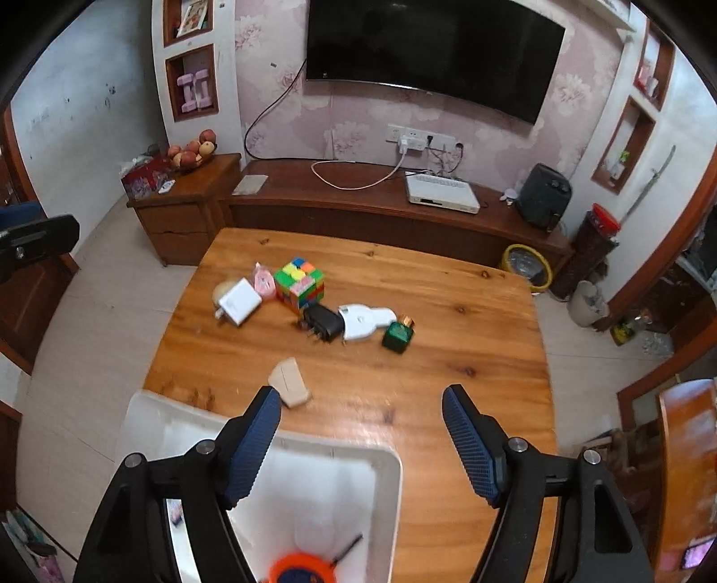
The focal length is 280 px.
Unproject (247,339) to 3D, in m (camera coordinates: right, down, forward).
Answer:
(-0.169, 0.032, 0.381)

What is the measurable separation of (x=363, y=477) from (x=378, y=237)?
1077 mm

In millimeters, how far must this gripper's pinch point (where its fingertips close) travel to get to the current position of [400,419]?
239

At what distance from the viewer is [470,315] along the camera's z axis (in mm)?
446

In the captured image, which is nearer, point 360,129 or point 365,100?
point 365,100

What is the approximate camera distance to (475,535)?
257 millimetres

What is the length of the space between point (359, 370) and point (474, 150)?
4.337 ft

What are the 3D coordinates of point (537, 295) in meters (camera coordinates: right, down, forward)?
(1.029, -0.129, 1.391)

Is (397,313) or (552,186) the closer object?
(397,313)

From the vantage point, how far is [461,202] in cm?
108.3

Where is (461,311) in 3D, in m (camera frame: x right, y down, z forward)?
(0.169, -0.011, 0.449)

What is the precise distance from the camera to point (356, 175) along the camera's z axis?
119.4 cm

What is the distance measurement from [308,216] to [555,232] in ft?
4.170

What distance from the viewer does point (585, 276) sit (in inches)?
47.61

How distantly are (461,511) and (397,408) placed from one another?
0.171 meters

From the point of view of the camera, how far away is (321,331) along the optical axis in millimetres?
380

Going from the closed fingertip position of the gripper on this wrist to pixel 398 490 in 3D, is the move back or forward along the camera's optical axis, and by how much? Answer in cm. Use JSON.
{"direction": "forward", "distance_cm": 9.1}

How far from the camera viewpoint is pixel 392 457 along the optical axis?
244 mm

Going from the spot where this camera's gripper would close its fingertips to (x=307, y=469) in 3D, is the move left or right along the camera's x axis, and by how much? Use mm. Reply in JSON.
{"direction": "left", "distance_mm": 67}

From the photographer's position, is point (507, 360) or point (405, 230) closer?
point (507, 360)

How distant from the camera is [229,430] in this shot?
0.078 metres

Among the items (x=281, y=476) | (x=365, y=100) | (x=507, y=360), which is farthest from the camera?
(x=365, y=100)

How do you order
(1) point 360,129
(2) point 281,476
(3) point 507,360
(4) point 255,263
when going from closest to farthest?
(2) point 281,476
(3) point 507,360
(4) point 255,263
(1) point 360,129

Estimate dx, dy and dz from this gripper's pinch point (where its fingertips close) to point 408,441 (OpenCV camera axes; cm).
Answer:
(5.7, 12.3, 19.8)

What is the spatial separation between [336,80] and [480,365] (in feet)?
4.039

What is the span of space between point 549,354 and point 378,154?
53.12 inches

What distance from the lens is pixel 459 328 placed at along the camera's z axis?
430 millimetres
